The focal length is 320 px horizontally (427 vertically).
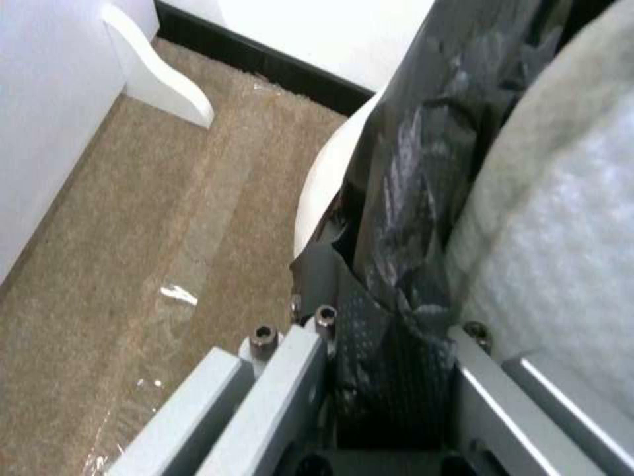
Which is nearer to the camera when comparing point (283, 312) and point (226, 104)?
point (283, 312)

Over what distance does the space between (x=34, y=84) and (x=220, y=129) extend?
0.224 metres

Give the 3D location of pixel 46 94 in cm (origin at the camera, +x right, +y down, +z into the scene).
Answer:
(-31.6, -12.5, 37.3)

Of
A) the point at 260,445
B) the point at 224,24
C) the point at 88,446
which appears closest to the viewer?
the point at 260,445

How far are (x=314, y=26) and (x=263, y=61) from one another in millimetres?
106

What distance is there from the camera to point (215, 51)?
21.43 inches

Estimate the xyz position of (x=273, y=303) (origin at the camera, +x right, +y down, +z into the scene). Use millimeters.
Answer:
(-58, 66, 428)

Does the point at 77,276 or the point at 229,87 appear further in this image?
the point at 229,87

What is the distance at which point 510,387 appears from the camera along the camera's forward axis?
0.251ft

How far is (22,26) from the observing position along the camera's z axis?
1.094 ft

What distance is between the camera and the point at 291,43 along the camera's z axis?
50.5 cm

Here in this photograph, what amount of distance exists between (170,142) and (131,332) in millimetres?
219

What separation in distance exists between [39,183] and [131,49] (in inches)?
6.94

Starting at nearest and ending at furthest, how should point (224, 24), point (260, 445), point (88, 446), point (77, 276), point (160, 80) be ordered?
point (260, 445) → point (88, 446) → point (77, 276) → point (160, 80) → point (224, 24)

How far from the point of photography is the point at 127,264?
41.6 centimetres

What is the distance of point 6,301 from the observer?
37.8 cm

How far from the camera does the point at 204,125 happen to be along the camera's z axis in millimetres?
504

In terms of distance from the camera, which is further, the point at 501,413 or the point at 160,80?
the point at 160,80

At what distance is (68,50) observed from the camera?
387 millimetres

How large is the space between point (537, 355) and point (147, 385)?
0.399 meters

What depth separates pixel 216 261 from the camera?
43.6 centimetres

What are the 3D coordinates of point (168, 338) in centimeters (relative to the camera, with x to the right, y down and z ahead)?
(-18.2, 9.3, 39.3)

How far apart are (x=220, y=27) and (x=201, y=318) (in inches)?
13.98
